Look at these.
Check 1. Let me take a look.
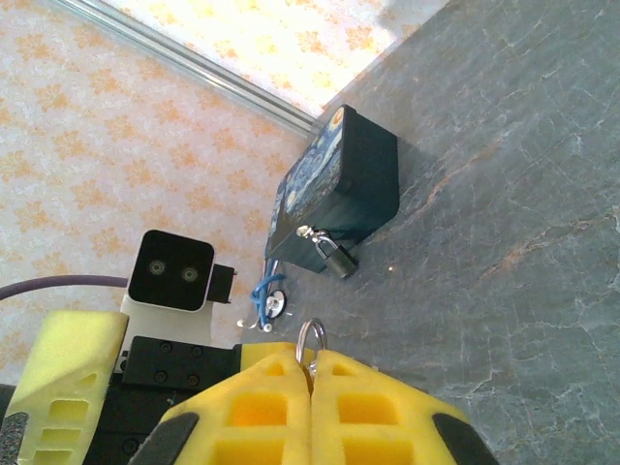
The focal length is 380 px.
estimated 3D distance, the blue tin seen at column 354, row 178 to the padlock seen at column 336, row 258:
9.6 cm
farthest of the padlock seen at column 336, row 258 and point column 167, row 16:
Point column 167, row 16
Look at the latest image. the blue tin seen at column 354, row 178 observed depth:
36.4 cm
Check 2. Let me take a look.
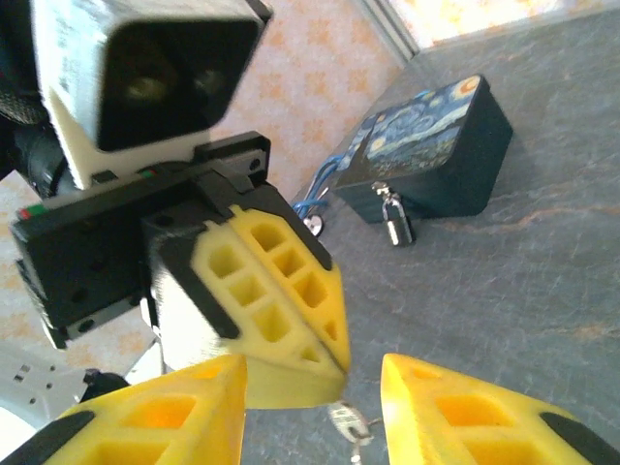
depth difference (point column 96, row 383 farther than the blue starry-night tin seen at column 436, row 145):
8.7 cm
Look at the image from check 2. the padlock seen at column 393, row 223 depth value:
41.2 cm
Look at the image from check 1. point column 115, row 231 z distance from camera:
69.6 cm
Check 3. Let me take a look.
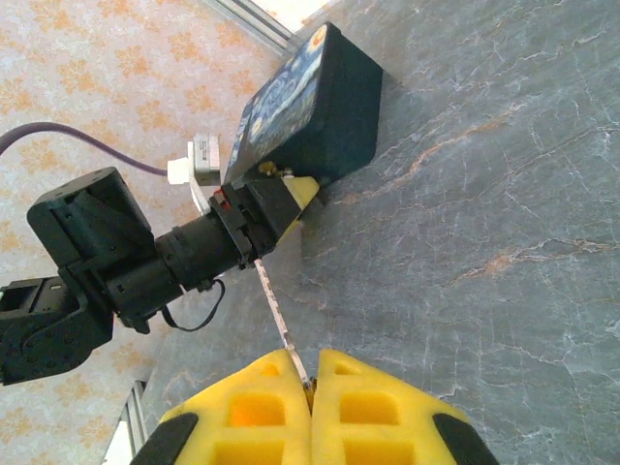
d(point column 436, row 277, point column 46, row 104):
65.3 cm
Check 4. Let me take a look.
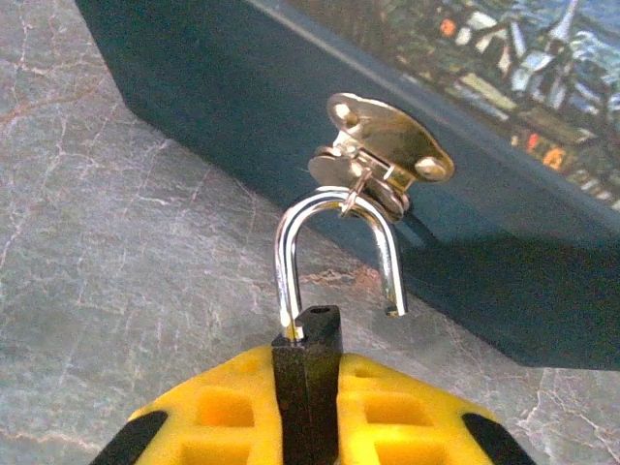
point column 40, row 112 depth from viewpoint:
11.8 cm
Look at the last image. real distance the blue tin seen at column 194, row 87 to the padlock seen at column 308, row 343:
6.2 cm
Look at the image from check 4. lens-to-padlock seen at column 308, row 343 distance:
7.7 cm
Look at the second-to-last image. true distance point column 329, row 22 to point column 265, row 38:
45.0 cm
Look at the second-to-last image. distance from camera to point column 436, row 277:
24.4 cm
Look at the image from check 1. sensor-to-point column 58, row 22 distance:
70.4 cm
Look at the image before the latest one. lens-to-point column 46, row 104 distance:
59.3 cm
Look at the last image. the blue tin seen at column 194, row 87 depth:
8.5 cm
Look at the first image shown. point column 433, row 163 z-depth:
36.2 cm
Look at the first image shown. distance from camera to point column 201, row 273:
21.7 cm
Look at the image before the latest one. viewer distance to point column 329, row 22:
35.7 cm
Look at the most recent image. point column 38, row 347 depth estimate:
9.9 cm
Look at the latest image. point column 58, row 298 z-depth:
10.3 cm
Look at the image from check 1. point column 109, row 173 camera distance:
70.7 cm
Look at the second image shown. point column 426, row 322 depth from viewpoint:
33.5 cm
